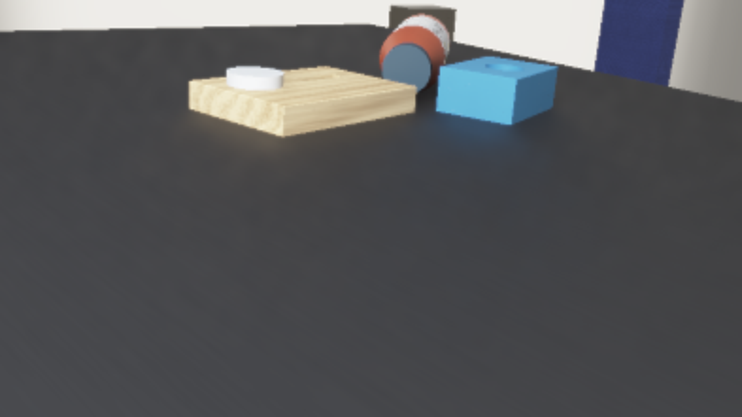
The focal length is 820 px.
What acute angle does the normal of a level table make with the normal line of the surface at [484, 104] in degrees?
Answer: About 90 degrees.
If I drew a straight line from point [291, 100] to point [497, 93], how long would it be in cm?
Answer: About 13 cm.
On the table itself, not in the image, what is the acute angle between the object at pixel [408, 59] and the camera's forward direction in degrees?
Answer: About 7 degrees.
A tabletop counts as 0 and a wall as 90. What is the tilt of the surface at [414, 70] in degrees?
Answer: About 90 degrees.
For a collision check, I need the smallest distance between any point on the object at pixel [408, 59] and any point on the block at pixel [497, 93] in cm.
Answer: About 1 cm.
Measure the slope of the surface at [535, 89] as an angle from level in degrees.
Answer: About 90 degrees.
